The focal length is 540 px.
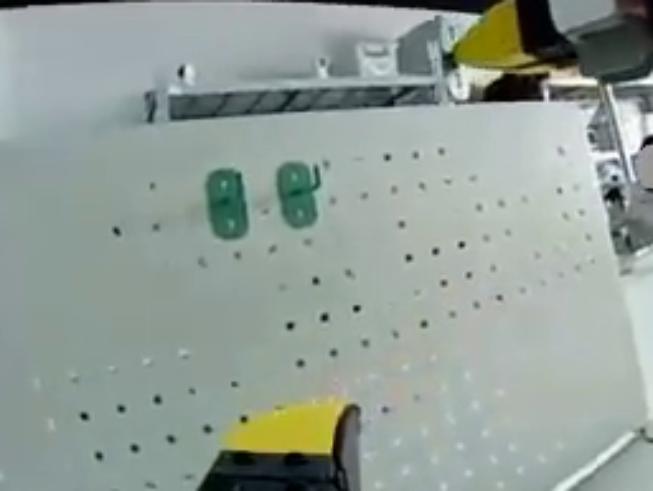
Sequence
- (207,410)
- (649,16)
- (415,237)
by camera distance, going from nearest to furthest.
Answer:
1. (649,16)
2. (207,410)
3. (415,237)

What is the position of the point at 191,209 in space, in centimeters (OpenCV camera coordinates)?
(-8.9, -2.0, 34.3)

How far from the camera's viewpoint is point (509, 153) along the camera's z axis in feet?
1.483

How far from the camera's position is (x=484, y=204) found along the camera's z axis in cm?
43.6

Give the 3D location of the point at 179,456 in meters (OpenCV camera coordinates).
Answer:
(-0.104, 0.134, 0.323)

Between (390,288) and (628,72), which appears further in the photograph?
(390,288)

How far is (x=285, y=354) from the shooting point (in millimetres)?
359

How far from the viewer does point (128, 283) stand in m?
0.324

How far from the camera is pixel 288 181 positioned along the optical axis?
37.0 centimetres

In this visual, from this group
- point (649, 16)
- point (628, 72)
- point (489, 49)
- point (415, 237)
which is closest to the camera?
point (649, 16)

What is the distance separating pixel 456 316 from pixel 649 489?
237mm

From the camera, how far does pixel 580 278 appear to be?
473 millimetres

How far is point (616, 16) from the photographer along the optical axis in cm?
16.5

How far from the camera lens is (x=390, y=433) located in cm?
38.1

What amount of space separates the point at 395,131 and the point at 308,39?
295.6cm

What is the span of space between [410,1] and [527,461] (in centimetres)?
346.2

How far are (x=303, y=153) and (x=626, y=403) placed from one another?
0.410 m

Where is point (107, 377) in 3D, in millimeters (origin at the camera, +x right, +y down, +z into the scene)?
(-142, 84, 312)

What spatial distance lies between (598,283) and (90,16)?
9.786ft

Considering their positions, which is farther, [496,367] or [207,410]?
[496,367]

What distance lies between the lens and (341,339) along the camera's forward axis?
376 mm

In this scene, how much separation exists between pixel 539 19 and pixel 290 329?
0.825 feet

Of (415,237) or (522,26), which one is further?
(415,237)
